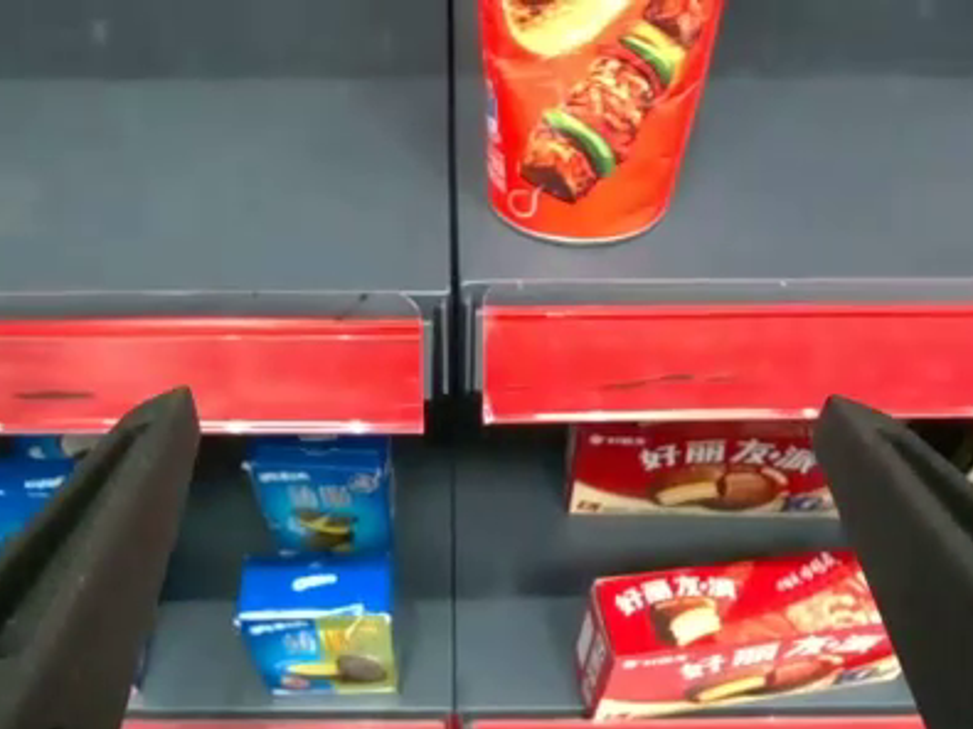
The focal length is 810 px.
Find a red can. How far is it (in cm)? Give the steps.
Position in the image: (602, 112)
Edges: (491, 121), (693, 121)
Apparent span = 693 − 491 = 202 px
True span ≈ 7.1 cm
Depth = focal length × true span / apparent span = 810 × 7.1 / 202 = 28.5 cm
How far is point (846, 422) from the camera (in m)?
0.116
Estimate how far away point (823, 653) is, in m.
0.533
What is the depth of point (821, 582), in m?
0.532
